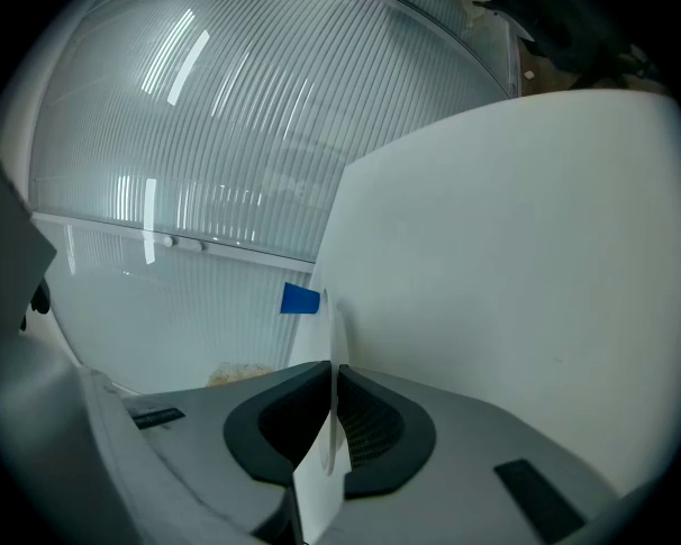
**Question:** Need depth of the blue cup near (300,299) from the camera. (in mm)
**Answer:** 321 mm

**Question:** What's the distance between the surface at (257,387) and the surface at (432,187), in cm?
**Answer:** 17.7 cm

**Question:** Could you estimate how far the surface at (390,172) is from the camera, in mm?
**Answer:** 187 mm

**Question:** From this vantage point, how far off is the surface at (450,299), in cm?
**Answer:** 9.6 cm

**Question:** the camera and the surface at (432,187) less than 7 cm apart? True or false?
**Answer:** false

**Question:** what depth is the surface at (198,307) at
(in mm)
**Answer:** 466 mm

